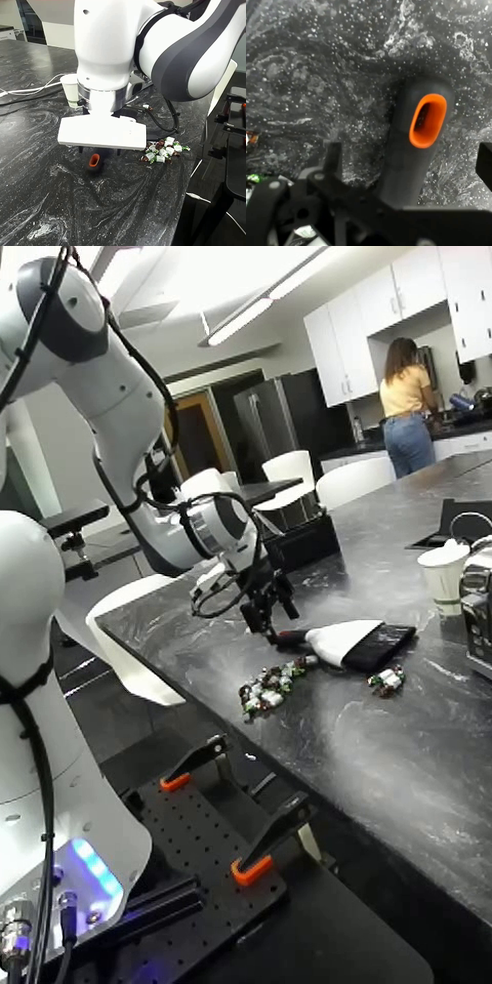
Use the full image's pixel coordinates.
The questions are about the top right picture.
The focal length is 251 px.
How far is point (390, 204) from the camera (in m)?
0.176
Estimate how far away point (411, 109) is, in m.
0.150
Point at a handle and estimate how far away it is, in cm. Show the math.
Pixel: (404, 160)
Endpoints: (389, 132), (435, 149)
Size in pixels = √((435 − 389)² + (149 − 132)²) = 49 px
Actual size ≈ 3.2 cm
Depth = focal length × actual size / size in pixels = 251 × 3.2 / 49 = 16.4 cm
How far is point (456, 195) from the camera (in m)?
0.224
